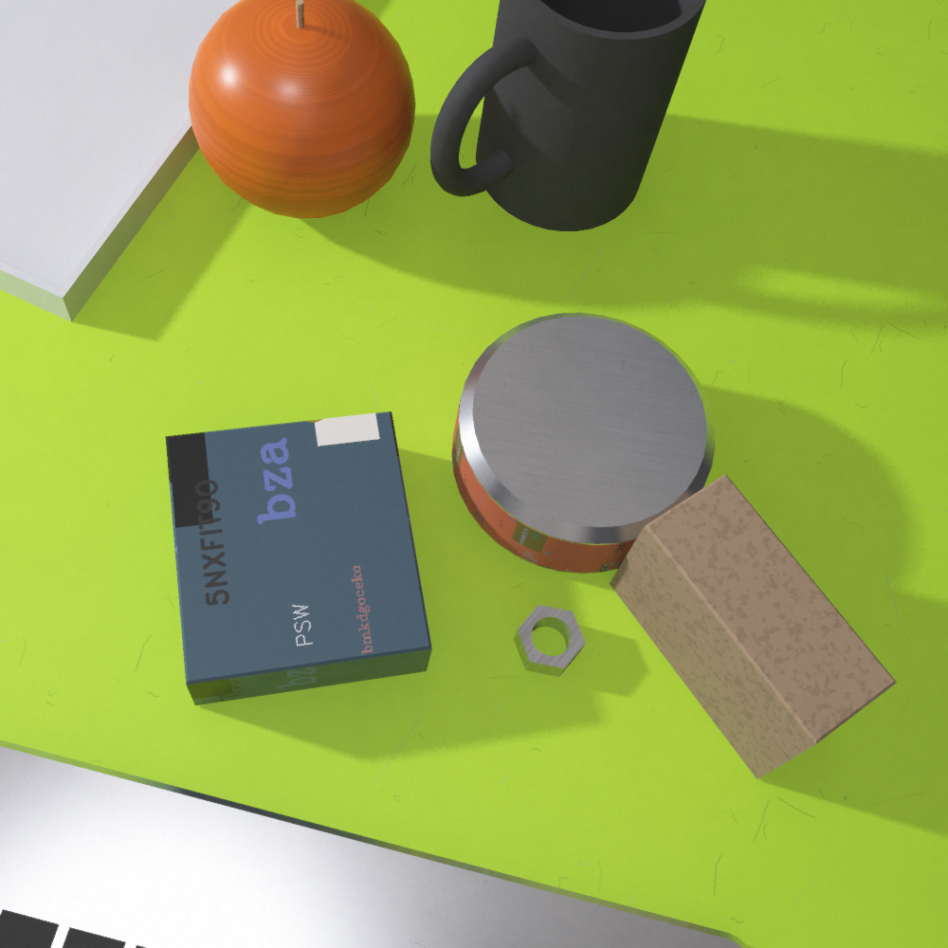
Prompt: Which is the closer of the two, the mug located at x=566, y=107 or the spot at x=320, y=939?
Response: The spot at x=320, y=939

Prompt: Please compute the straight-line distance between the spot at x=320, y=939 and the spot at x=495, y=189. Give it in mm.
Response: About 274 millimeters

Prompt: What's the camera depth reading for the nut located at x=557, y=623? Give it in mm.
Response: About 385 millimeters

Prompt: Please report the distance between the lens and the spot at x=572, y=609. Give it in mm.
Response: About 394 millimeters

Prompt: Determine the additional camera distance of the spot at x=495, y=189 over the box located at x=294, y=557. Give it in mm.
Response: About 92 millimeters

Prompt: Camera-to-can located at x=578, y=439 range? Give it in mm.
Response: About 381 millimeters

